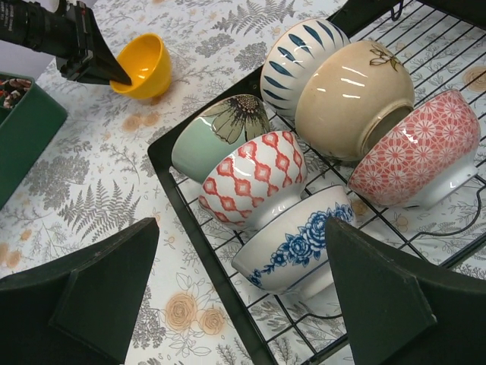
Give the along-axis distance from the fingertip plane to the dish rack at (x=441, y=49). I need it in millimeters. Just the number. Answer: 287
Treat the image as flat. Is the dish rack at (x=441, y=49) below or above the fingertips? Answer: above
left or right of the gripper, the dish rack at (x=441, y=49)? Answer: right
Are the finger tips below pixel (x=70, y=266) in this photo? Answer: no
